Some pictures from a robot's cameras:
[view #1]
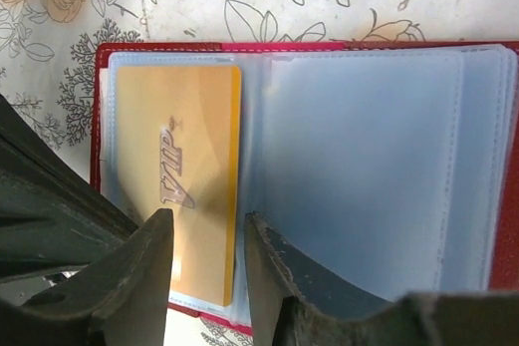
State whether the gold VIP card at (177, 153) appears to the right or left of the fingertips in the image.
Left
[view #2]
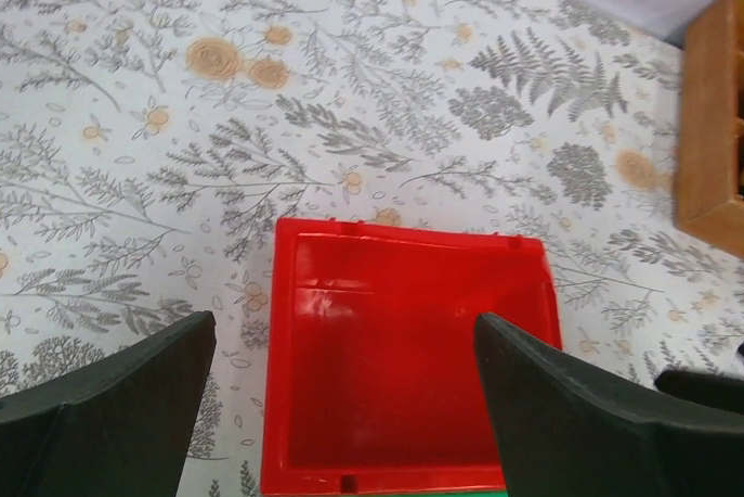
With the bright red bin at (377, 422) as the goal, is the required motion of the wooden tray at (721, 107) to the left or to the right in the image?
Left
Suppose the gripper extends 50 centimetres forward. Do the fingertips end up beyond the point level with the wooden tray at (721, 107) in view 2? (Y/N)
Y
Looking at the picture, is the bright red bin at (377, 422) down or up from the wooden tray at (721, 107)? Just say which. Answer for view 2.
Down
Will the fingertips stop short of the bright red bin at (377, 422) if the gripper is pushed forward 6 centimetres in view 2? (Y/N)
N
